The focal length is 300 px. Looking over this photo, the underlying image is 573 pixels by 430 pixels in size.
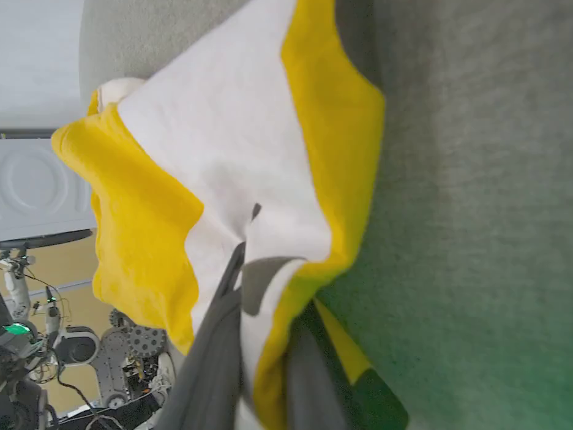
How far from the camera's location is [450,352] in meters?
0.085

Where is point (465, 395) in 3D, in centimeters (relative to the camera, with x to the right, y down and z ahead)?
(4.9, 4.9, 8.5)

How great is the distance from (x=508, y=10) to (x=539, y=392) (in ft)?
0.272

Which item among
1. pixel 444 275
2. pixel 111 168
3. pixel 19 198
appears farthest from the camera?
pixel 19 198

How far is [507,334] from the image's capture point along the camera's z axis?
7.3cm

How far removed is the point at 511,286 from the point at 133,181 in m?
0.168

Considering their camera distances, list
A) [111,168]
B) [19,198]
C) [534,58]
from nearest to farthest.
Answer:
[534,58]
[111,168]
[19,198]

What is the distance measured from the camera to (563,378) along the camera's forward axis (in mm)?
67

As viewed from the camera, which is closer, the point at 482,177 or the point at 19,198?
the point at 482,177

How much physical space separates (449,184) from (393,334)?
0.050 metres

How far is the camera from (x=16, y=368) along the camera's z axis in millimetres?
261

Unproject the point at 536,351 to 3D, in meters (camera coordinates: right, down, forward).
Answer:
(0.056, 0.031, 0.070)

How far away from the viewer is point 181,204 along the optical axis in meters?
0.149

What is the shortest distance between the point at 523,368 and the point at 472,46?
7.4 centimetres

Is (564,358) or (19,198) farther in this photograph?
(19,198)

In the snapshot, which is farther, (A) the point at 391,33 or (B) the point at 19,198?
(B) the point at 19,198

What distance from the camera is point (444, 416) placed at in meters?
0.091

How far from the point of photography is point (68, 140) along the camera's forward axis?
0.605 feet

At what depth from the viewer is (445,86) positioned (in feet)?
0.231

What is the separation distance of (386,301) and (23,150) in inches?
49.46

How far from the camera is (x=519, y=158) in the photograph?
0.210 ft

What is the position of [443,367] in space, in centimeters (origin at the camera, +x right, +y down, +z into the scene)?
(4.4, 4.3, 8.7)

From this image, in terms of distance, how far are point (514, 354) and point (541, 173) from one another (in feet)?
0.140
